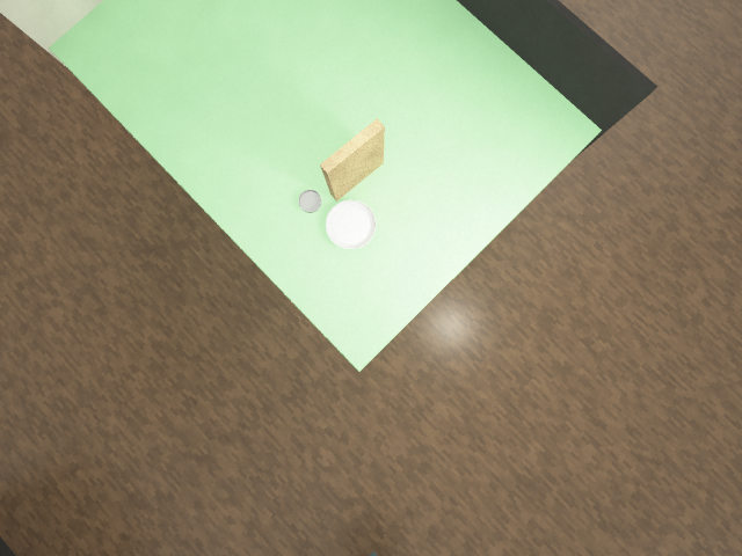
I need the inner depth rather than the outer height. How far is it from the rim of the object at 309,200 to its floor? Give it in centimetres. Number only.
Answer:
1.1
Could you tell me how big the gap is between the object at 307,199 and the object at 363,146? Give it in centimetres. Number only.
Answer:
2.8
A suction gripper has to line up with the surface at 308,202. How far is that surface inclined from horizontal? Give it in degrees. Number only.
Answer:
1
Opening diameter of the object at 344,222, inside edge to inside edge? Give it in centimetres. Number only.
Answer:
13.4
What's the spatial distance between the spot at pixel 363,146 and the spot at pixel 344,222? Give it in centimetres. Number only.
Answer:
24.4
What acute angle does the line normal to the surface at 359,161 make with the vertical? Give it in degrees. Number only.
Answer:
90
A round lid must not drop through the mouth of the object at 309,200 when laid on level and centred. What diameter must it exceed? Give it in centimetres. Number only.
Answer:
6.1
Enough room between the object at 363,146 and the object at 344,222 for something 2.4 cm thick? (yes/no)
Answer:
No.
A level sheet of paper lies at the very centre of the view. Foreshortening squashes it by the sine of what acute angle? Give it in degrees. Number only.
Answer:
83
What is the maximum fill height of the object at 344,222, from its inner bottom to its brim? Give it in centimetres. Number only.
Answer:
1.2
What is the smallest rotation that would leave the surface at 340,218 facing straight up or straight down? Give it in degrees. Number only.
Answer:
1
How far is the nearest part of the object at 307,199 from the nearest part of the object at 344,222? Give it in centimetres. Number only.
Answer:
3.2
